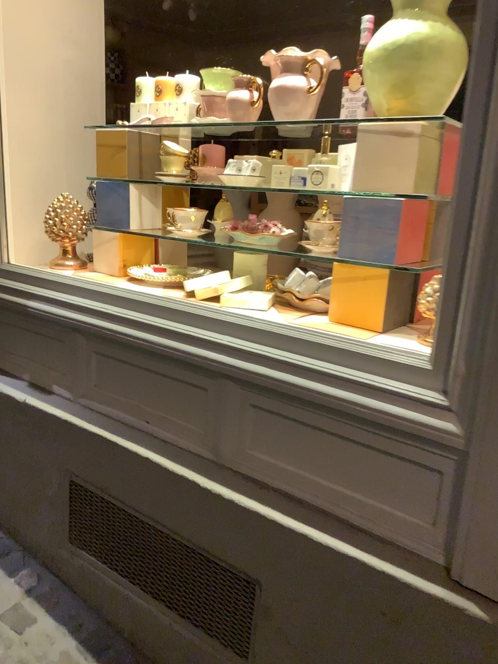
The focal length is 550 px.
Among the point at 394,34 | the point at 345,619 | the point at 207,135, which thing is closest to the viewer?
the point at 345,619

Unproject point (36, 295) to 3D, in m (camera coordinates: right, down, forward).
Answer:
(-0.62, -0.08, 1.61)

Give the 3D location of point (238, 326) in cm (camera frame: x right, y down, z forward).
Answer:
(-2, 0, 120)

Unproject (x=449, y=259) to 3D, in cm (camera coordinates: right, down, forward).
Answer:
(33, -11, 90)

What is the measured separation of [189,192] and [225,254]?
34 centimetres

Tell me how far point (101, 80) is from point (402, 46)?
125 centimetres

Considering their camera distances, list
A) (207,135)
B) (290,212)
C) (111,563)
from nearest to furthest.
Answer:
(111,563) → (207,135) → (290,212)

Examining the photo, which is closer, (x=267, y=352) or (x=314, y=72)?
(x=267, y=352)

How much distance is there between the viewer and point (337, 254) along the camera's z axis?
1298 millimetres

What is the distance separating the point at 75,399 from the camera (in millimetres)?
1560

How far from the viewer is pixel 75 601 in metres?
1.55

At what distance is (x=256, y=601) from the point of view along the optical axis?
3.83ft

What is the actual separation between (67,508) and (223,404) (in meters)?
0.67

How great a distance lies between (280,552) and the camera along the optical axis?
3.61ft

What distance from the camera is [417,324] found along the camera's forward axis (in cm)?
126

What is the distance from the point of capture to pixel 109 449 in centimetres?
138

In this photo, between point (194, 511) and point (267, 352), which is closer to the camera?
point (267, 352)

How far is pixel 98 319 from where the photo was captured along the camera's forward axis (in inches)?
56.7

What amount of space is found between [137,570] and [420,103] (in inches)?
51.6

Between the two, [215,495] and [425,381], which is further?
[215,495]

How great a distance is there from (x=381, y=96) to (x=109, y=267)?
39.3 inches

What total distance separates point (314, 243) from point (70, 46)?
1.05 m

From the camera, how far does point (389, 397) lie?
98cm
